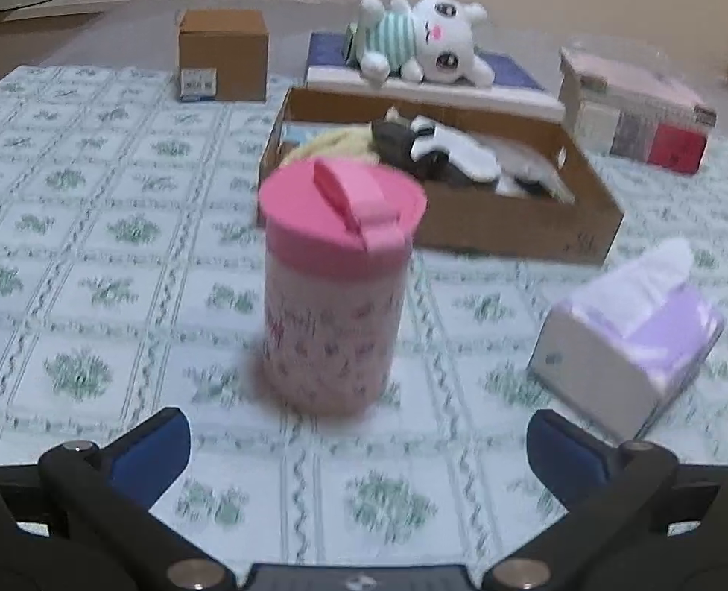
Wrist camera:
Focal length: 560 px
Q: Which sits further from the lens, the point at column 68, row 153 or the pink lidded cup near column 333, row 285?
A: The point at column 68, row 153, by depth.
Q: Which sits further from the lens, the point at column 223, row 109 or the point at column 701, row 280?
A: The point at column 223, row 109, by depth.
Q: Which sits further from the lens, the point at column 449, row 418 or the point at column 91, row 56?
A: The point at column 91, row 56, by depth.
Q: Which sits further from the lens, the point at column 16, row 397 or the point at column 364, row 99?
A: The point at column 364, row 99, by depth.
